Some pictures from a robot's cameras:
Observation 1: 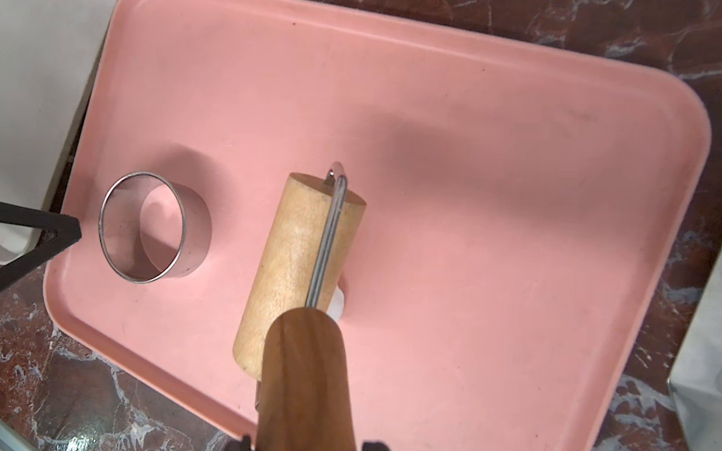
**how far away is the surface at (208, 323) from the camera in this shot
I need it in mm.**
271 mm

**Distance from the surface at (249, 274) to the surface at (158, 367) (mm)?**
102 mm

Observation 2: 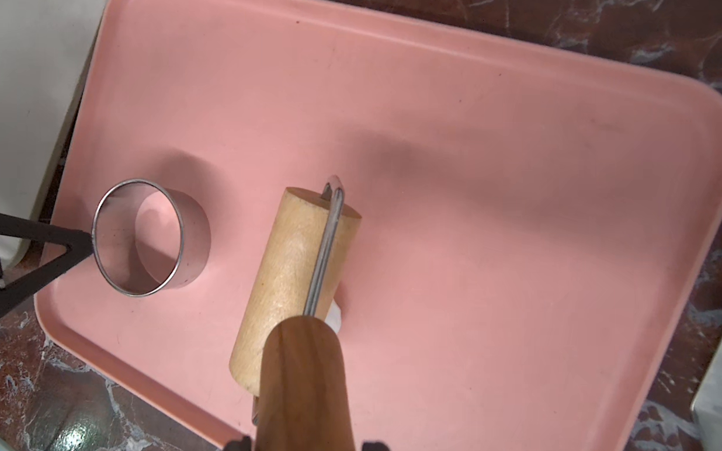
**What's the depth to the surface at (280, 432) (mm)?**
76 mm

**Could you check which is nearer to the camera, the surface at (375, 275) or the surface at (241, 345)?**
the surface at (241, 345)

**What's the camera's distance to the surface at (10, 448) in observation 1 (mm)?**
304 mm

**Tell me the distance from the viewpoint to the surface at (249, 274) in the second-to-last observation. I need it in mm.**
266 mm

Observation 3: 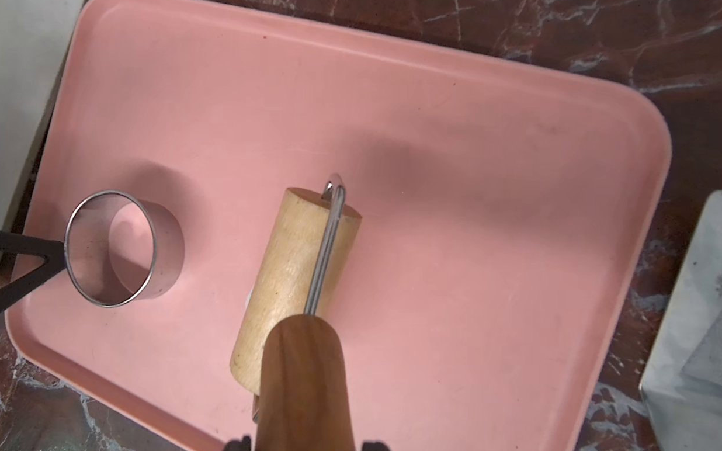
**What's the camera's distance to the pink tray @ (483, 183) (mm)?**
240 mm

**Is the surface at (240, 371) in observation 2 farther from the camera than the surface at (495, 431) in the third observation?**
nope

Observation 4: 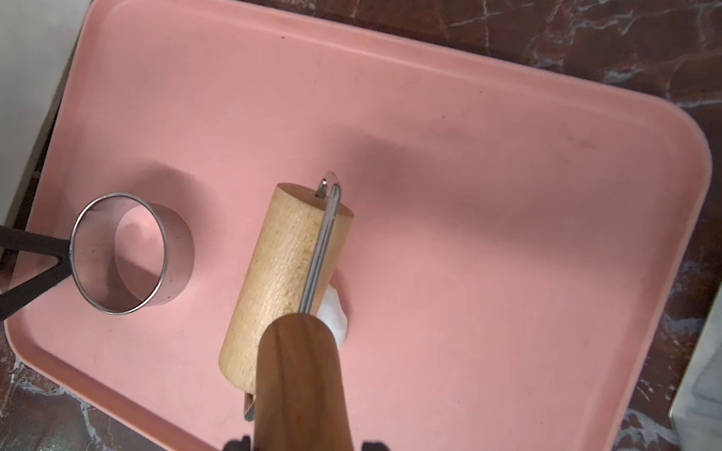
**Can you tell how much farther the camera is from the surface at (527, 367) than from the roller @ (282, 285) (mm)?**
58 mm

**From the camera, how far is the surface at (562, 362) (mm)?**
226 mm

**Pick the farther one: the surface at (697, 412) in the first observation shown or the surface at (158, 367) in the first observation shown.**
the surface at (158, 367) in the first observation shown

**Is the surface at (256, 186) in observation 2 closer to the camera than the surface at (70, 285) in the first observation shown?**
yep

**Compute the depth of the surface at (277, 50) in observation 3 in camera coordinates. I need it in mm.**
257 mm

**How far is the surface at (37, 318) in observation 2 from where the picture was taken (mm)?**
271 mm

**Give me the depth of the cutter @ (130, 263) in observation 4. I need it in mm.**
256 mm

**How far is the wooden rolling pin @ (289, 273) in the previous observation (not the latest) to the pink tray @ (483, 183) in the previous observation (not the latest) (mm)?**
129 mm

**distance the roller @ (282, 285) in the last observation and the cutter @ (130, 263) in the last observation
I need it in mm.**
154 mm

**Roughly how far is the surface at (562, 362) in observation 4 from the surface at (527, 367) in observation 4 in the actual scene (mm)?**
17 mm

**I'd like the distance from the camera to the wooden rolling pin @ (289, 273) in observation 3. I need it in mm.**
170 mm

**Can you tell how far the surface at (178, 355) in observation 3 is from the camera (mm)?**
258 mm

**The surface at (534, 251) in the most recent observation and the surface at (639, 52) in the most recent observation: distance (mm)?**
110 mm

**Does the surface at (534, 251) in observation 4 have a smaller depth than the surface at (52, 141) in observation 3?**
yep

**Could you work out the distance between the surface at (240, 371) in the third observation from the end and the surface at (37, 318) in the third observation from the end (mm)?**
214 mm

